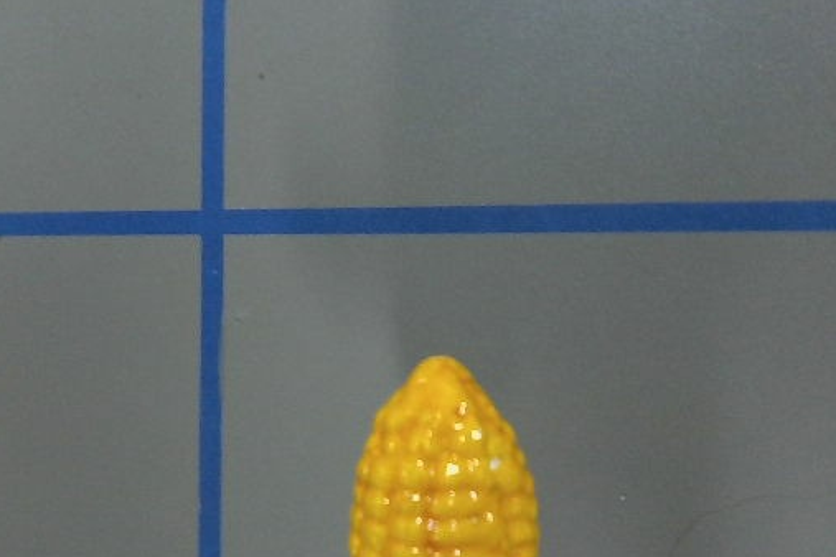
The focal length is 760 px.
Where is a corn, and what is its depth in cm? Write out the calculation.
Location: (444, 518)
Opposite edges: (352, 519), (536, 519)
Size in pixels = 536 - 352 = 184 px
Physical size ≈ 4.4 cm
Distance from the camera = focal length · physical size / size in pixels = 760 · 4.4 / 184 = 18.2 cm
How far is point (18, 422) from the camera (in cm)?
33.3
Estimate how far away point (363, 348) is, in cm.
29.3
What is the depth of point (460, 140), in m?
0.283
